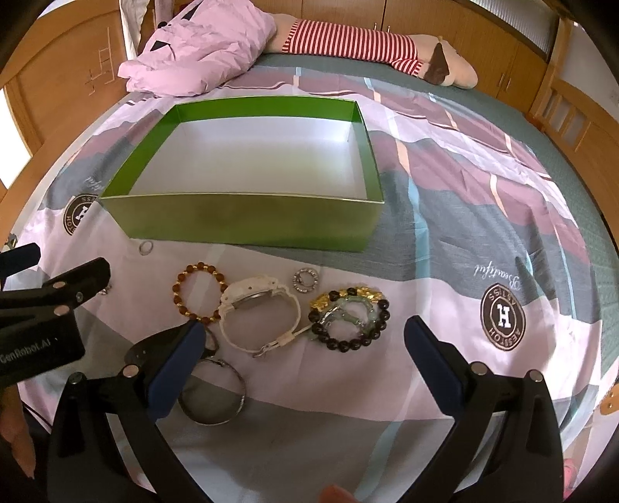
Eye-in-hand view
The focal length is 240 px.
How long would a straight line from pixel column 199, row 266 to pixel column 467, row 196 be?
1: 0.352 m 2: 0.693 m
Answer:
1: 0.352 m
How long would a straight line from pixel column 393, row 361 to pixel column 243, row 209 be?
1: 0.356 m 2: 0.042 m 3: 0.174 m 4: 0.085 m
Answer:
3: 0.174 m
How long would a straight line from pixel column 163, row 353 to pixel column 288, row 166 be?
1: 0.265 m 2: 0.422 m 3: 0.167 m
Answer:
1: 0.265 m
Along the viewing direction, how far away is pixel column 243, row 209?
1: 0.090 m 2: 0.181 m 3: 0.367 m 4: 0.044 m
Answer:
2: 0.181 m
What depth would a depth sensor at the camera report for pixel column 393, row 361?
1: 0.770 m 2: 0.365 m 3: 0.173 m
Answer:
3: 0.173 m
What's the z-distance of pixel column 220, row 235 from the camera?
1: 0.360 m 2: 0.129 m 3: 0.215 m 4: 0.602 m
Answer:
3: 0.215 m
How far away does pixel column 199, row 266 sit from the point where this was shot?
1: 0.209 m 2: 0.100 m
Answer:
1: 0.209 m
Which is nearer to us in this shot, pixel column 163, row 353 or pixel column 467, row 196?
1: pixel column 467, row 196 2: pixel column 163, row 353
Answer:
2: pixel column 163, row 353
